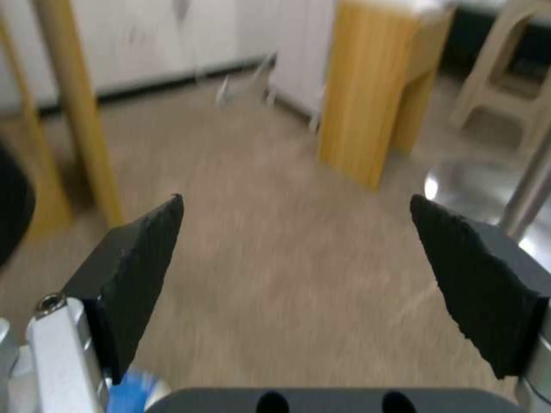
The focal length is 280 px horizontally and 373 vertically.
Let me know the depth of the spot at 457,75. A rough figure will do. Roughly 1.85 m
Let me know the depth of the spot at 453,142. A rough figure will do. Roughly 1.29 m
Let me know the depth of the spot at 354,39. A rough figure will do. Roughly 0.81 m
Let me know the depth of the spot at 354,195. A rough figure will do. Roughly 0.92 m
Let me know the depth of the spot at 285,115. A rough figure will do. Roughly 1.27 m
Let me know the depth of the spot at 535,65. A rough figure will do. Roughly 1.34 m
